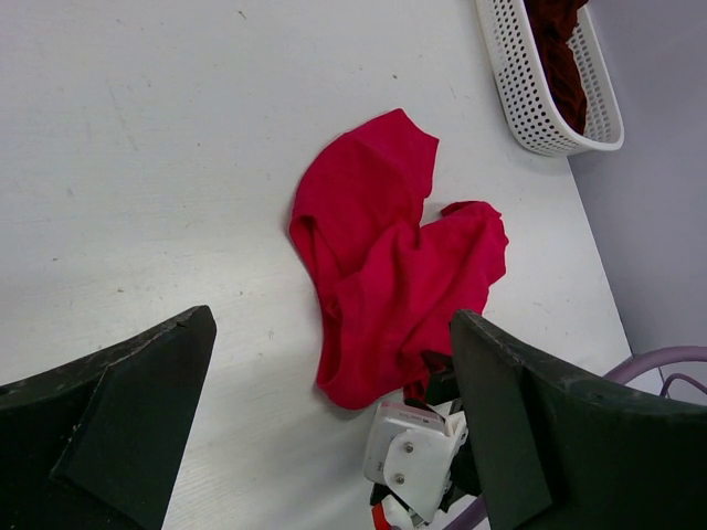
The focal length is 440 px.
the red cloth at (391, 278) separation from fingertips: 28 centimeters
